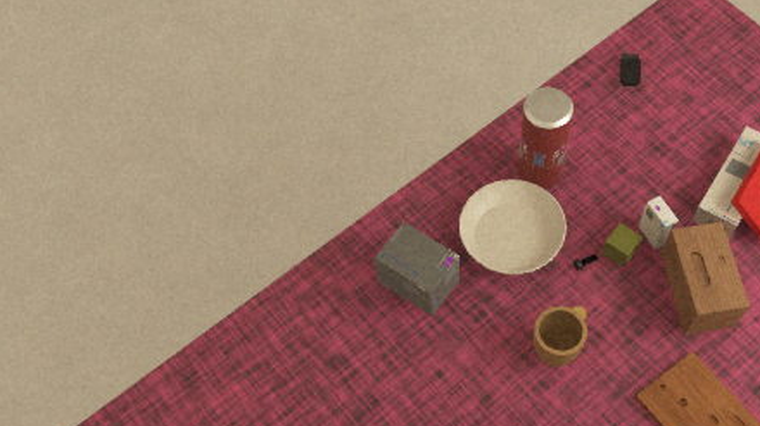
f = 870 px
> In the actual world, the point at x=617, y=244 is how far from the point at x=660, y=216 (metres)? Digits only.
0.055
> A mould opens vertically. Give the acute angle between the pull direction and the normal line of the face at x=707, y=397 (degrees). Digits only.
0
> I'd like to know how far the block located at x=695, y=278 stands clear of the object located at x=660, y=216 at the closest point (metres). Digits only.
0.006
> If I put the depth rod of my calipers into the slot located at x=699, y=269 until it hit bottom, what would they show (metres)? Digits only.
0.006
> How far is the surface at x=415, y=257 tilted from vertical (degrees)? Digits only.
90
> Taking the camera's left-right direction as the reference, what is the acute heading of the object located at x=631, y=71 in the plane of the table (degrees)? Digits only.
84
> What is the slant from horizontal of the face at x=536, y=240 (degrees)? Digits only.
0
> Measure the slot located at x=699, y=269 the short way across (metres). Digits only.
0.015
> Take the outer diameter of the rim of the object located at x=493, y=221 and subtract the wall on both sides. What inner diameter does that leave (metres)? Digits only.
0.119
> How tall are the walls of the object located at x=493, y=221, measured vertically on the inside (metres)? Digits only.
0.022
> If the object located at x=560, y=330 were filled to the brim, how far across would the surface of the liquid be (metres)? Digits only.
0.046
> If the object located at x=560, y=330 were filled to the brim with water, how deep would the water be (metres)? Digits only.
0.043
